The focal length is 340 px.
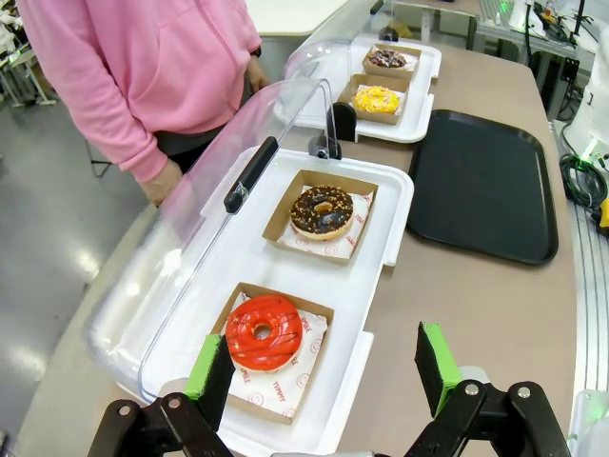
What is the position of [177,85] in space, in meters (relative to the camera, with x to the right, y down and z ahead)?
(-0.234, -0.281, 0.524)

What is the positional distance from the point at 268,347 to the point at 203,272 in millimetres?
170

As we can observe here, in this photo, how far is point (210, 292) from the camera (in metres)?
0.465

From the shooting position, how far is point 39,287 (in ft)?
5.039

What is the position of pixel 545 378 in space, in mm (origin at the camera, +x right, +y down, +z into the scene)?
(300, 169, 346)

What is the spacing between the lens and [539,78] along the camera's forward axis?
6.157ft

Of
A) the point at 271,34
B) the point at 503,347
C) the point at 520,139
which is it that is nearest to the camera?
the point at 503,347

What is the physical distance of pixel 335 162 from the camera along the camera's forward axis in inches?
21.72

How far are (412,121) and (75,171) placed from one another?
2437 millimetres

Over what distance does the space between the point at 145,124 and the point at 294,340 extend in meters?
0.455

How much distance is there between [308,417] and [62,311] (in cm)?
168.1

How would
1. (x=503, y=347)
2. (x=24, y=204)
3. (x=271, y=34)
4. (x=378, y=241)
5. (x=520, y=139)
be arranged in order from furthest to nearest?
(x=24, y=204)
(x=271, y=34)
(x=520, y=139)
(x=378, y=241)
(x=503, y=347)

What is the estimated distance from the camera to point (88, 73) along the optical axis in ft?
1.352

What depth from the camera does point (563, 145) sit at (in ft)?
2.540

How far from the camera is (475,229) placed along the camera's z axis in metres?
0.484

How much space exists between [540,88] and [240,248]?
254.1cm

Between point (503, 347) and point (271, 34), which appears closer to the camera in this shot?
point (503, 347)

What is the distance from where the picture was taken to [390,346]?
0.403 meters

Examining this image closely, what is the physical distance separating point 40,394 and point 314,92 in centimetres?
171.6

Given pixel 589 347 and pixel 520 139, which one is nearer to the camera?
pixel 589 347

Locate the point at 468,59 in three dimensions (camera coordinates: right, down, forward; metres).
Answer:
(0.455, -0.541, 0.822)

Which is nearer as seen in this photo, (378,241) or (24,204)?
(378,241)

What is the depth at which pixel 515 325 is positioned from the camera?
0.393 metres
